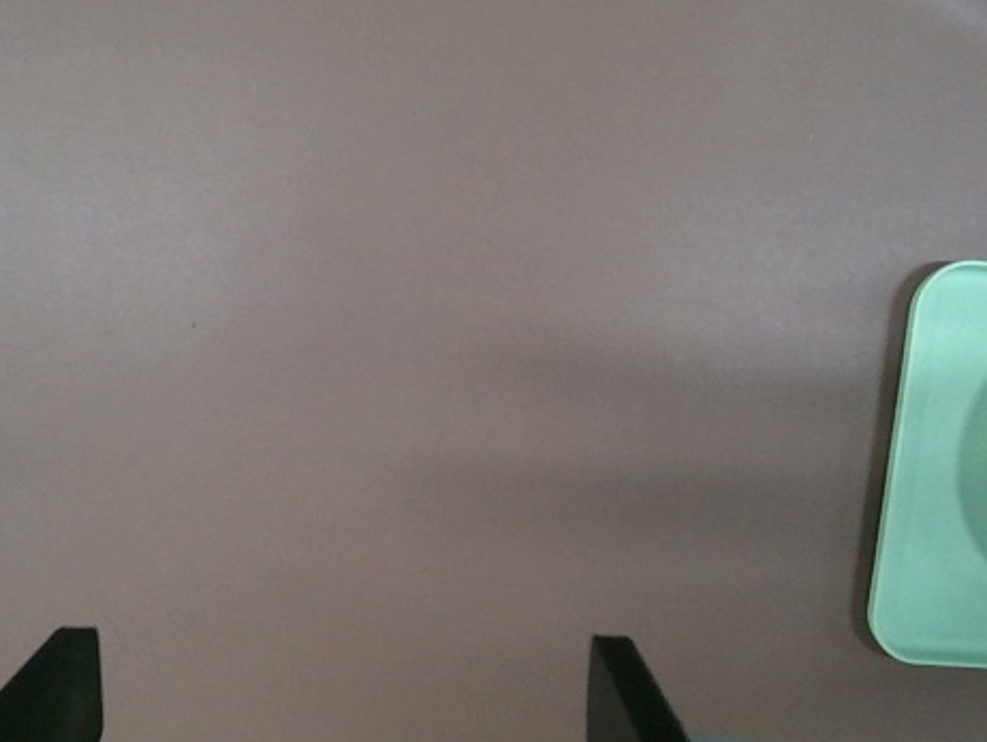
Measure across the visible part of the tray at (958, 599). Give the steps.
True span ≈ 26.9 cm
Edge pixels: (972, 261), (972, 666)
Span in pixels = 666 - 261 = 405 px
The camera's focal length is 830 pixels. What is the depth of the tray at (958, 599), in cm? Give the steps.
Depth = focal length × true span / span in pixels = 830 × 26.9 / 405 = 55.1 cm
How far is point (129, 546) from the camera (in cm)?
52.5
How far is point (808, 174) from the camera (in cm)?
52.4
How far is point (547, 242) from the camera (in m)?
0.52
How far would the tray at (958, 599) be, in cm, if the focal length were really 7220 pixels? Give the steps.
Depth = focal length × true span / span in pixels = 7220 × 26.9 / 405 = 479.6 cm
